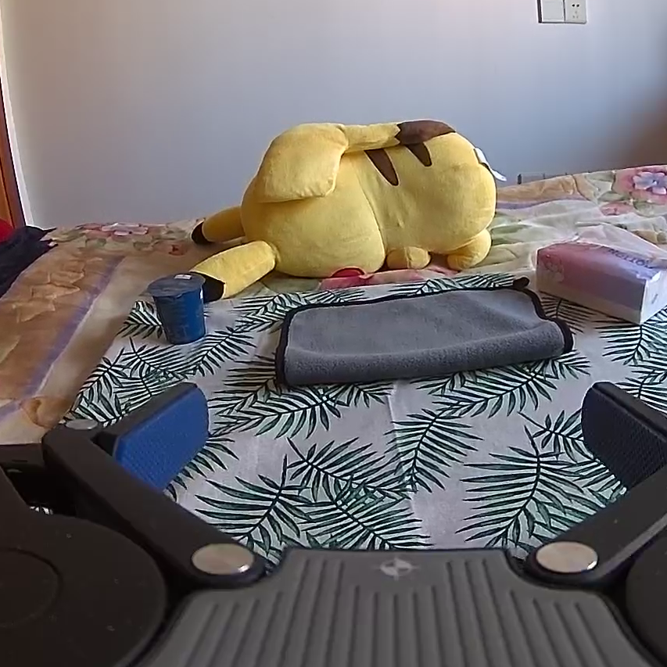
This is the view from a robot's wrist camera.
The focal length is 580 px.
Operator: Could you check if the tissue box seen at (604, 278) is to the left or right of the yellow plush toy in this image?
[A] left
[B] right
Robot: B
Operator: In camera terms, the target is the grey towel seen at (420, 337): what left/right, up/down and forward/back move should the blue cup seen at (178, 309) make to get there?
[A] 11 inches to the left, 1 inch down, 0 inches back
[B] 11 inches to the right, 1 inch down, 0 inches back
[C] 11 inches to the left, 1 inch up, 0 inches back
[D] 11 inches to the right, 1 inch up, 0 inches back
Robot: B
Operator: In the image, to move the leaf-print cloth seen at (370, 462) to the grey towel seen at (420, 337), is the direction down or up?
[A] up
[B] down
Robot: A
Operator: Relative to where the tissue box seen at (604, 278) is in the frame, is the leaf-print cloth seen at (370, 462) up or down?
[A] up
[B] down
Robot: B
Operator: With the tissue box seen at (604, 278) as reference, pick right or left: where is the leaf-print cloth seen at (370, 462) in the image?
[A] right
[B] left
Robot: B
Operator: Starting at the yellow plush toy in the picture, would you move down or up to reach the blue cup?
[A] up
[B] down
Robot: B
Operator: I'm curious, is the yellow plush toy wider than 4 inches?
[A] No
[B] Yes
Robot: B
